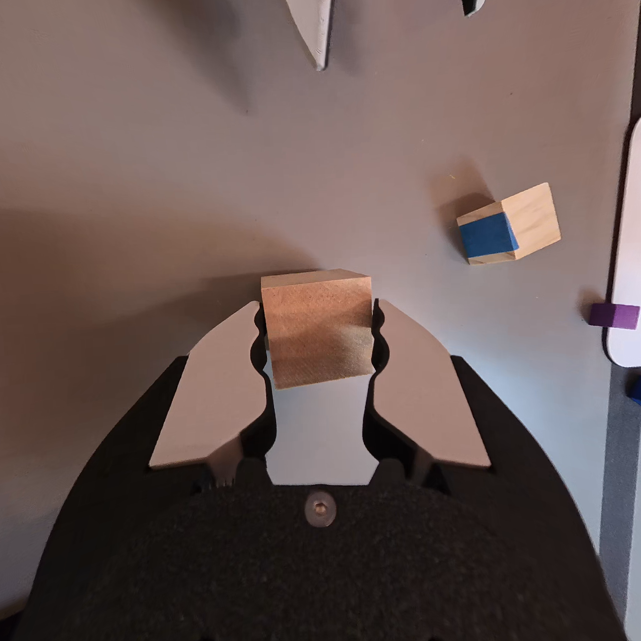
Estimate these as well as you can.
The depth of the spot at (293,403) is 18.6cm.
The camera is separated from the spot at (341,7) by 16.9cm.
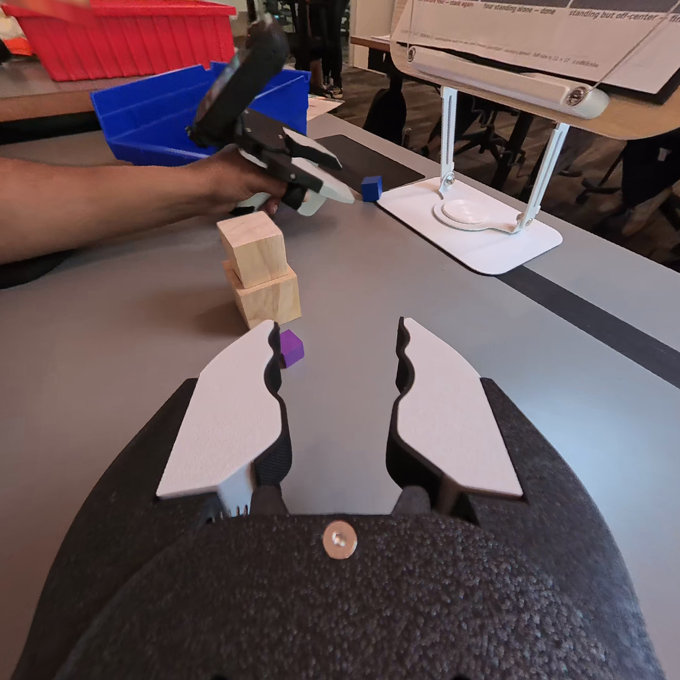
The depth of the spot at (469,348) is 26.3cm.
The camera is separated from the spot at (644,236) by 168.4cm.
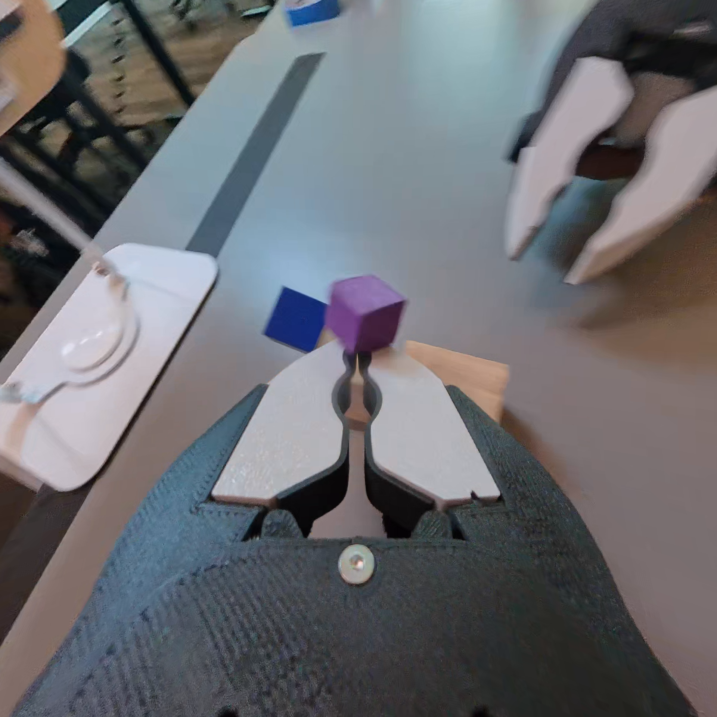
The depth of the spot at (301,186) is 31.4cm.
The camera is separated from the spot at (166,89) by 224.6cm.
